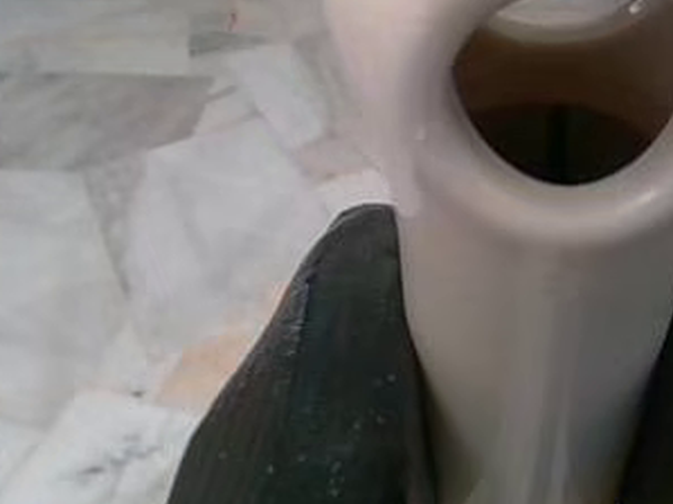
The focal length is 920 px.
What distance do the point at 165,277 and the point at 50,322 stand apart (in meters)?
0.15

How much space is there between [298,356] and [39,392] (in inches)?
43.59

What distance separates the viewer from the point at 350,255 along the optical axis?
0.08 m

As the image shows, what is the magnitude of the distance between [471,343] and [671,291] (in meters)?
0.01

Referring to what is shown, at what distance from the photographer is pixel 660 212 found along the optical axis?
56mm

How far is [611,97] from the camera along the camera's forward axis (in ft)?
0.20

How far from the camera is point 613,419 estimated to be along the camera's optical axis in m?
0.07

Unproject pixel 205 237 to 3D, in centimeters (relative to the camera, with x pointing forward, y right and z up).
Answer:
(128.2, -17.5, 2.1)

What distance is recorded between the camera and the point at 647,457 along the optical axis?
0.236 ft

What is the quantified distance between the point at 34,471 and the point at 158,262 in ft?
1.06

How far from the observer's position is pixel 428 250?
62 mm

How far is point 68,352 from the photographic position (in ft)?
3.79

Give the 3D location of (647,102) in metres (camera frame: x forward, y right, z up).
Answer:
(0.061, 0.022, 0.010)

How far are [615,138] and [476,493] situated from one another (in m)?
0.03

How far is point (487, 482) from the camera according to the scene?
0.254 feet

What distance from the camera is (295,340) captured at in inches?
2.76

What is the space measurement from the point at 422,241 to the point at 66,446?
105.8 cm

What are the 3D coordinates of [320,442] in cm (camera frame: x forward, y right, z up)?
(6.3, -0.1, -1.3)
